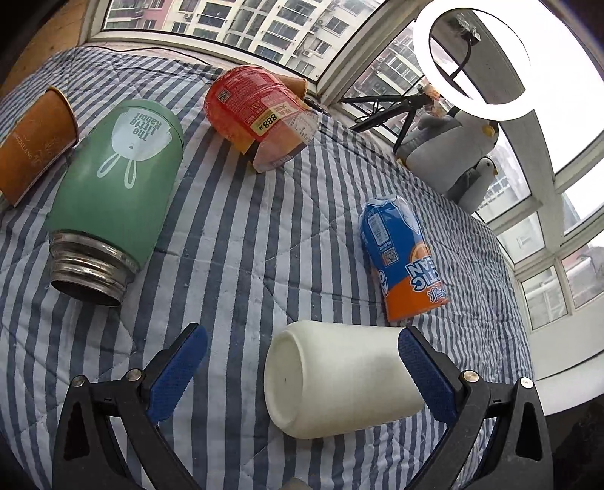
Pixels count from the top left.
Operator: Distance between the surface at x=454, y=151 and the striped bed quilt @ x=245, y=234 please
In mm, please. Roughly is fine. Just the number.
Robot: 532
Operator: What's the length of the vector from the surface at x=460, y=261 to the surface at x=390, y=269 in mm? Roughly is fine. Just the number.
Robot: 335
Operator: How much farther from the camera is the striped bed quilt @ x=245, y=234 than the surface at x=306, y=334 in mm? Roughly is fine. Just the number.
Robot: 75
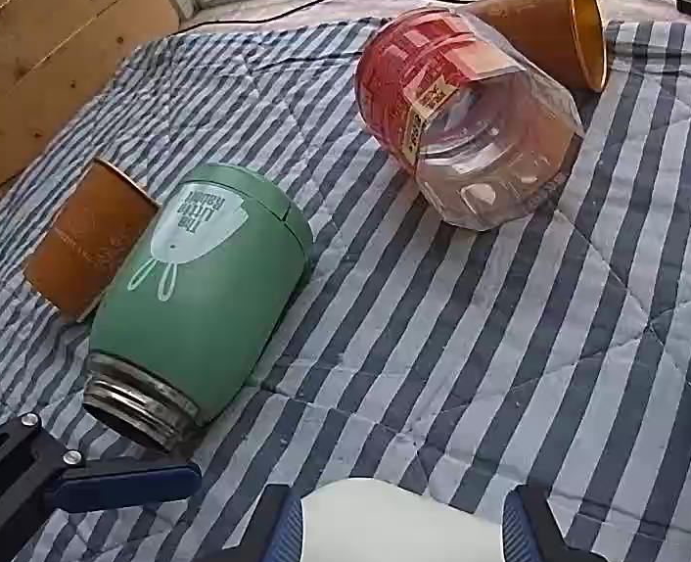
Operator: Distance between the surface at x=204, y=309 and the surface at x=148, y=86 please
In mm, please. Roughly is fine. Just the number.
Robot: 469
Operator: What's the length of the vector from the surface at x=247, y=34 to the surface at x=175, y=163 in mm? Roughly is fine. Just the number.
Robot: 202
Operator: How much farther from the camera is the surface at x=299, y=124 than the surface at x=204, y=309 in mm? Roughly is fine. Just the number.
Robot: 177
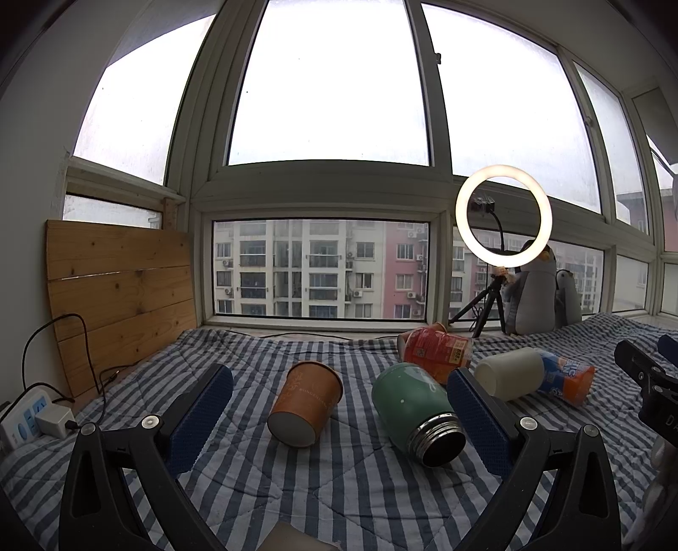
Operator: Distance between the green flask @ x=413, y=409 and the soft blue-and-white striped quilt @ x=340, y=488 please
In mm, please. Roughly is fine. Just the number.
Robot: 103
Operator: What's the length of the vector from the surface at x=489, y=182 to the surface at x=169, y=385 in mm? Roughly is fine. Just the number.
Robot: 889
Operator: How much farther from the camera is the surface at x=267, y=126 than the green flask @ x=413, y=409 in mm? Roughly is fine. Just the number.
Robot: 431
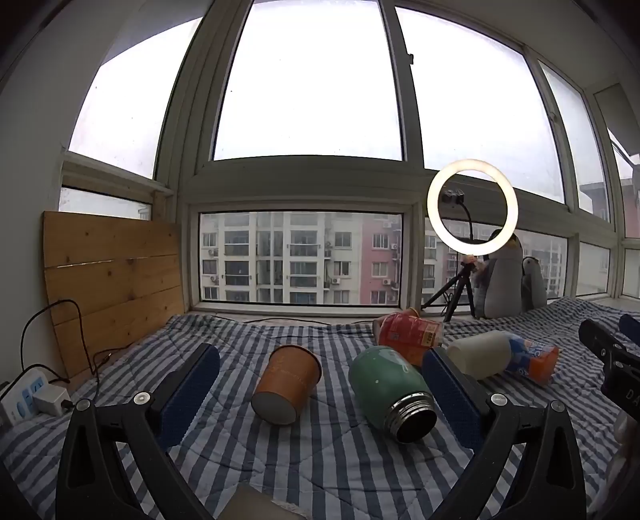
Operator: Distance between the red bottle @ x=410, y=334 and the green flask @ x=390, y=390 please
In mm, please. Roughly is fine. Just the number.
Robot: 168
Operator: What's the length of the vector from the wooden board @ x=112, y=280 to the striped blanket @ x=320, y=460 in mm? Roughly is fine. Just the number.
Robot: 501
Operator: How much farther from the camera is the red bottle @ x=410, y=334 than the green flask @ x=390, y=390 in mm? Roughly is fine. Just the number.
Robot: 150
